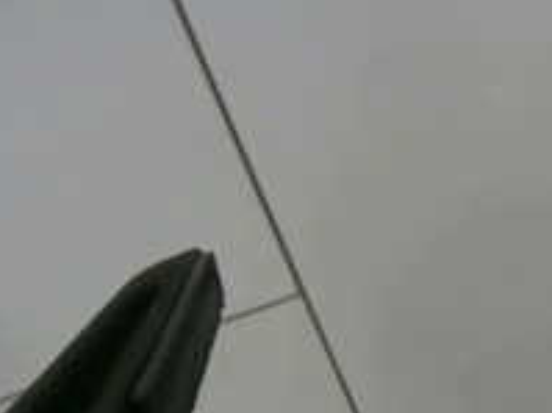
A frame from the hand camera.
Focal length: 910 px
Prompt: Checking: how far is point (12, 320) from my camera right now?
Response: I'd estimate 44.1 cm.

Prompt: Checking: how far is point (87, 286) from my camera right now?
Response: I'd estimate 43.6 cm.

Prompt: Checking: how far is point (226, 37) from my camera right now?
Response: I'd estimate 39.3 cm.

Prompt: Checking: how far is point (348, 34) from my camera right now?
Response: I'd estimate 39.5 cm.

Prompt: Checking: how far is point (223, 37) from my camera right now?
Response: I'd estimate 39.4 cm.

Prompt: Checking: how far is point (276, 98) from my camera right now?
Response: I'd estimate 40.4 cm.

